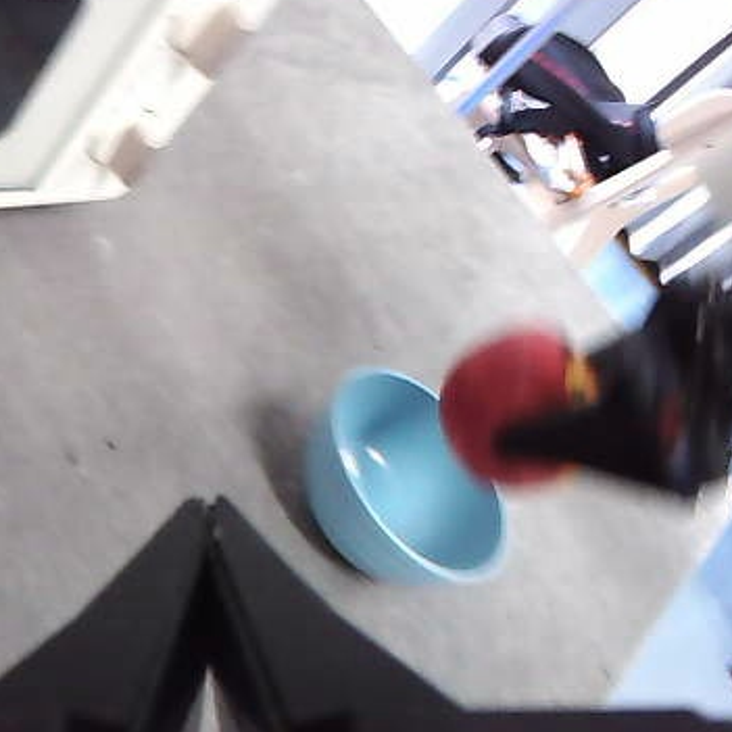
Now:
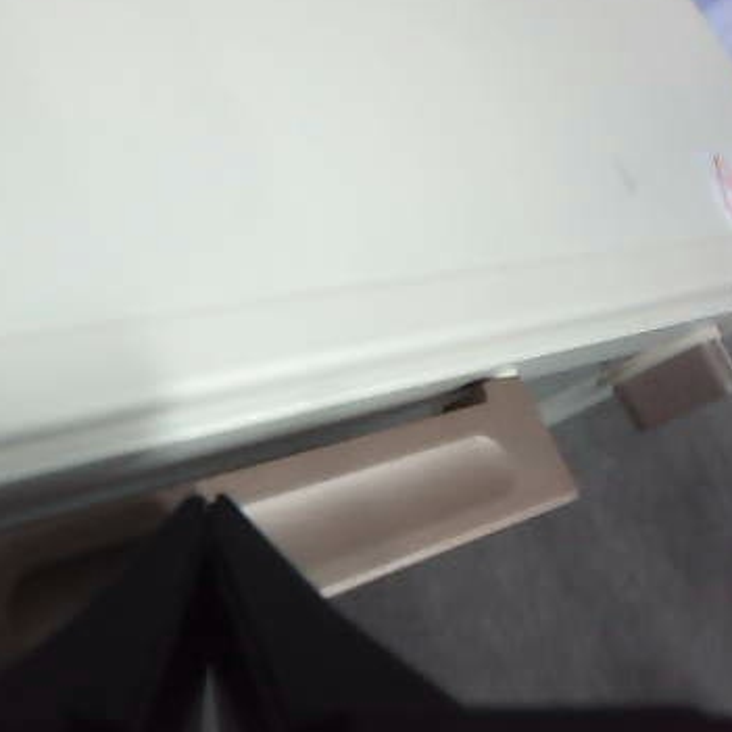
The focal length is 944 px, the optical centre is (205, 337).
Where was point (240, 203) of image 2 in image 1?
out of view
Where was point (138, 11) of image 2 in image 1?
out of view
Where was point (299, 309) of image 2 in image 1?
out of view
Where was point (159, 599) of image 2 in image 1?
on the gripper
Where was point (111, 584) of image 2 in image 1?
on the gripper
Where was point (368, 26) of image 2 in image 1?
out of view
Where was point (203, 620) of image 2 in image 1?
on the gripper
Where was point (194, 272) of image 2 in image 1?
out of view
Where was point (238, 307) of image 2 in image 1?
out of view
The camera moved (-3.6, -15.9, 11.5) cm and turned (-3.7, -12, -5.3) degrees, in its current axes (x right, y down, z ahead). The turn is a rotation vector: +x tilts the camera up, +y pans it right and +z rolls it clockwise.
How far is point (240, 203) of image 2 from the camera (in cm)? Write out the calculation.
In image 1: out of view, so can't triangulate
Estimated depth ≈ 15.2 cm
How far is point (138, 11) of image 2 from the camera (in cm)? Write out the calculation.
In image 1: out of view, so can't triangulate
Estimated depth ≈ 16.1 cm
